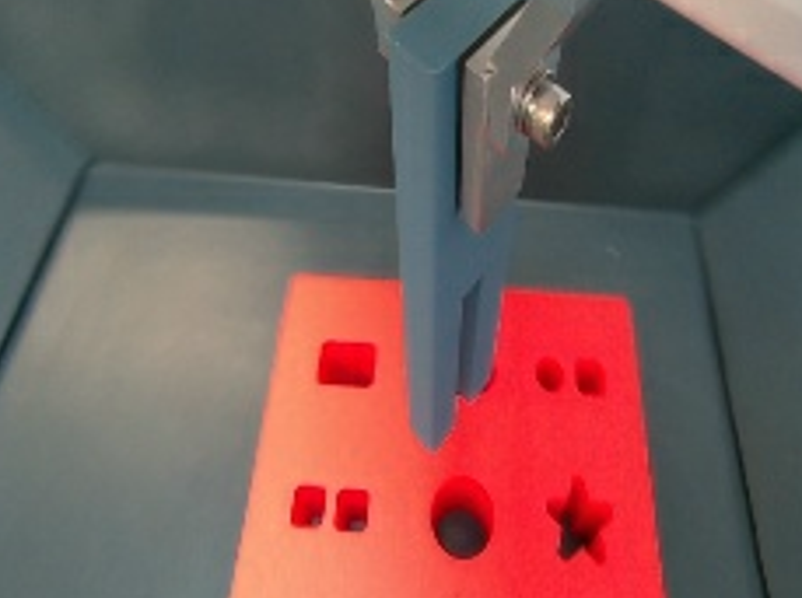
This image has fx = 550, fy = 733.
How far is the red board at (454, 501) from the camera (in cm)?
31.3
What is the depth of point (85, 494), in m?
0.361
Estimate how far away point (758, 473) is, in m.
0.356
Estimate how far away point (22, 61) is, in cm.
42.3
